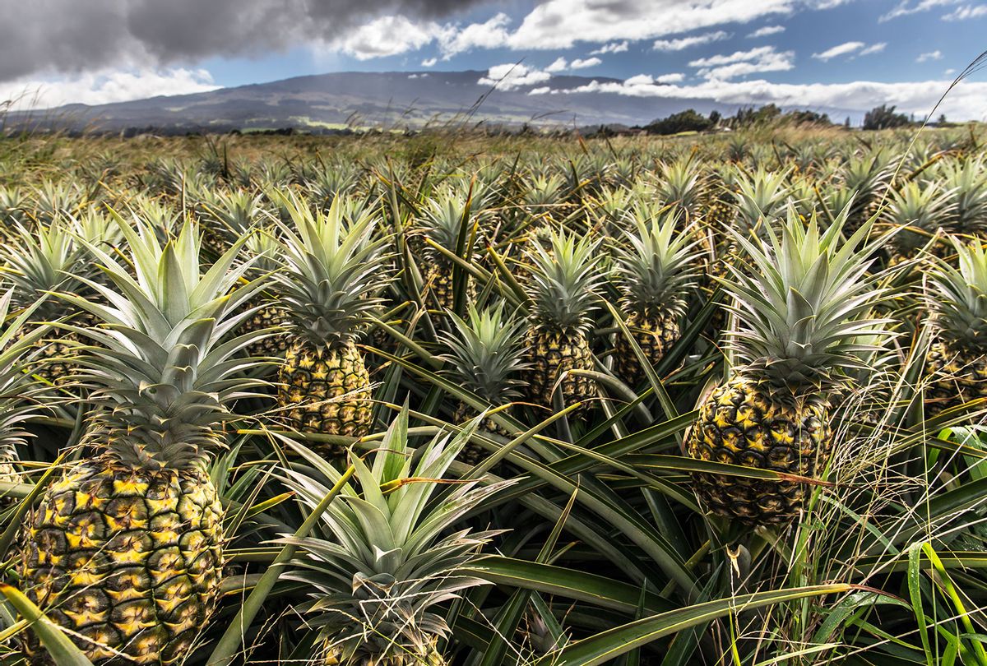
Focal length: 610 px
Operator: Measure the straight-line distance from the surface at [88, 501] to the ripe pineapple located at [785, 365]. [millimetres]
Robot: around 592 mm
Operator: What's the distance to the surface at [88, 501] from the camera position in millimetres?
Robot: around 430 mm
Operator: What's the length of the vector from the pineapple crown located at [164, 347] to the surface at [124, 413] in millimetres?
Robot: around 56 mm
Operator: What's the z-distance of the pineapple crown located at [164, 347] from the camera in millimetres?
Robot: around 452 mm
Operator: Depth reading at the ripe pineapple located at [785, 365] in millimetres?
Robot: around 583 mm
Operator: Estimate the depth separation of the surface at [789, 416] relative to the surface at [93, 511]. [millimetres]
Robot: around 148 mm
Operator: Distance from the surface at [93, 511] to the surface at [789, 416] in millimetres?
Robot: around 582 mm
